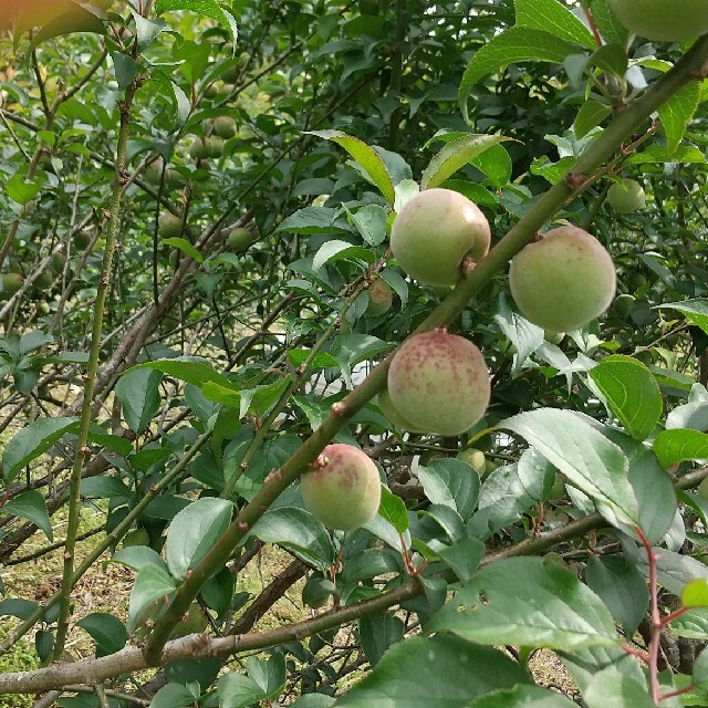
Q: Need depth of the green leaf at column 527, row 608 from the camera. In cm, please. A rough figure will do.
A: 41 centimetres.
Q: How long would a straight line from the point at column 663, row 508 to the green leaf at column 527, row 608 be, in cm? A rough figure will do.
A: Best guess: 9 centimetres.
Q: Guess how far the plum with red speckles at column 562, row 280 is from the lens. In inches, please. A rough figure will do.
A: Around 16 inches.
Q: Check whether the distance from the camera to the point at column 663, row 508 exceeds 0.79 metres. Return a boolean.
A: False
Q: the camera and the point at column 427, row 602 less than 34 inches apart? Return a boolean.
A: True
